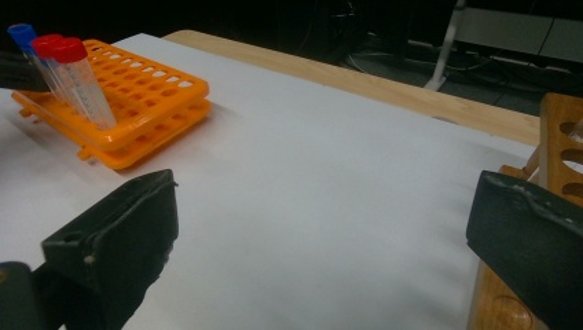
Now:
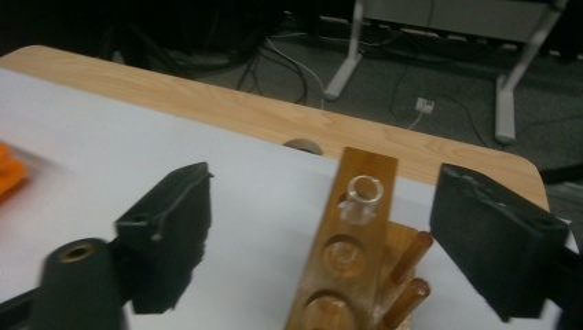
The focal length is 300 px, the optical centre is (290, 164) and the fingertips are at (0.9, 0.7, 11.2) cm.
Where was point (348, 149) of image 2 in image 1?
[551, 95]
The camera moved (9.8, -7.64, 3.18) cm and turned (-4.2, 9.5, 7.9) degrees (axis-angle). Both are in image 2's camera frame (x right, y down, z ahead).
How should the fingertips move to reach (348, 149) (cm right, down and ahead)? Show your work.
Match in image 1: (551, 95)
Lens distortion: small
Corrected for the turn = (551, 95) rotated by (4.2, -9.5, -7.9) degrees = (467, 52)
Shift in x = 467 - 348 = 119 px
Pixels from centre = 467 - 290 = 177 px
Depth = (focal length · move right - pixels from centre · move ahead) / shift = (300 · 9.8 - 177 · 3.18) / 119 = (2940 - 562.86) / 119 = 2377.14 / 119 = 20.0 cm
Right of the camera = (x - centre x) · depth / focal length = (348 - 290) · 20.0 / 300 = 3.9 cm
Down from the camera = (y - centre y) · depth / focal length = (149 - 164) · 20.0 / 300 = -1.0 cm
Offset = (right, down, depth) - fingertips = (3.9, -1.0, 20.0) - (0.9, 0.7, 11.2) = (3.0, -1.7, 8.8) cm
Between the fingers? no
